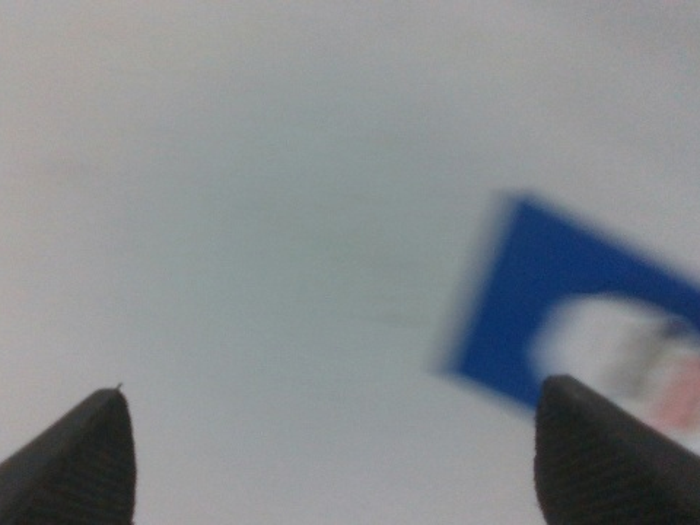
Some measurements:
Question: The blurred shoe seen at x=664, y=365: more than 43 cm from the lens or not?
Answer: No.

Question: i need the depth for the mat seen at x=511, y=292
In centimetres, please. Tell me briefly.
Answer: About 31.4 cm from the camera.

Question: Let me know the depth of pixel x=283, y=136. In centimetres, please. Tell me briefly.
Answer: 30.6 cm from the camera.

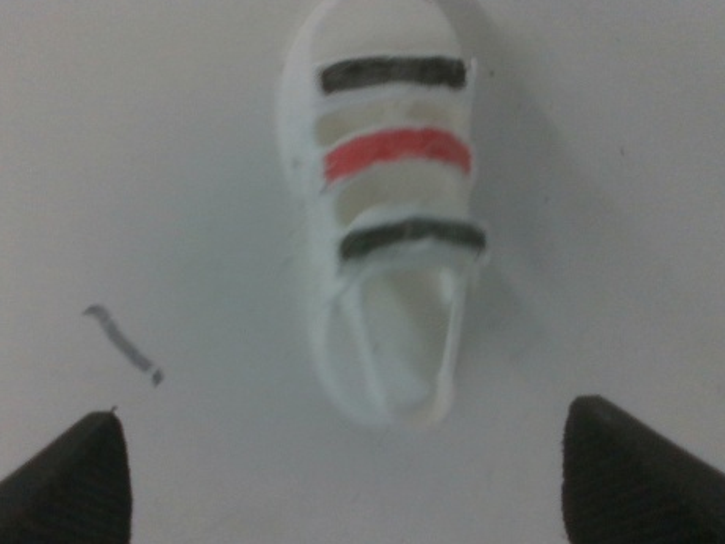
Question: Pixel x=278, y=54: more than 10 cm from the lens or not?
Answer: Yes.

Question: i need the depth for pixel x=484, y=521
In centimetres, please. Tell me briefly.
Answer: About 25.6 cm from the camera.

Question: Let me know the depth of the shoe seen at x=391, y=226. In centimetres, please. Tell me briefly.
Answer: 19.0 cm from the camera.

